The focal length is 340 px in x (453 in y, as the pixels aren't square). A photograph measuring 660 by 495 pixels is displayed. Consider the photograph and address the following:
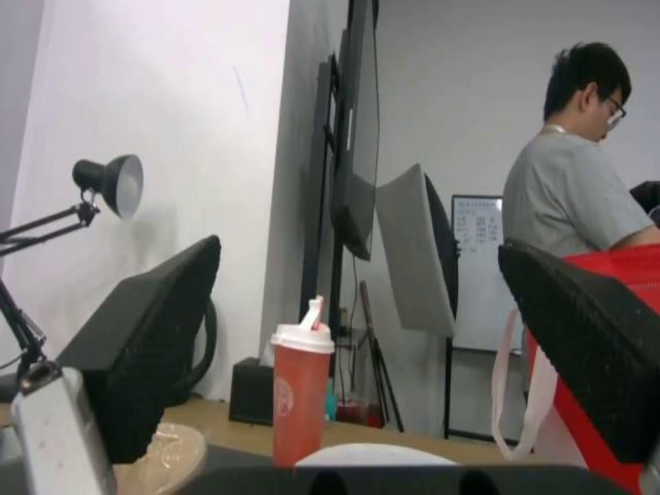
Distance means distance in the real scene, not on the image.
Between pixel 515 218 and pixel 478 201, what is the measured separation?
161.9 centimetres

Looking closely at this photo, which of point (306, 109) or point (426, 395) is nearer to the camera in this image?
point (306, 109)

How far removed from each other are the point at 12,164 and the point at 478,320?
2.728m

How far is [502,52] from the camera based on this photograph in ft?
10.000

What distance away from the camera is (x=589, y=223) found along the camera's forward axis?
2.999 feet

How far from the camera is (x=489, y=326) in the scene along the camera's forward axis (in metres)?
2.582

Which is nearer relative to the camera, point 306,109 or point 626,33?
point 306,109

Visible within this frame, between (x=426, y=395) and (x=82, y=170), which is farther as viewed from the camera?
(x=426, y=395)

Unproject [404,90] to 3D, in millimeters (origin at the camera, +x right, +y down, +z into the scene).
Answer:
(716, -1136, 3234)

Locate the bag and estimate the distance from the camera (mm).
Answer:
(636, 265), 284 mm

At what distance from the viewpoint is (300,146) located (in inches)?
43.89

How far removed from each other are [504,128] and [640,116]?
1.048 m

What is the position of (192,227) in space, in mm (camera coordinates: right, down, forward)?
(-398, -41, 953)

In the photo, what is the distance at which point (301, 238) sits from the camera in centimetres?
114.3

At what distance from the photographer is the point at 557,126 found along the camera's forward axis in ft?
3.601

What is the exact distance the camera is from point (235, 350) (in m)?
0.896

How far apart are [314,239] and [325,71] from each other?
16.13 inches

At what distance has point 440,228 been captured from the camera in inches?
69.92
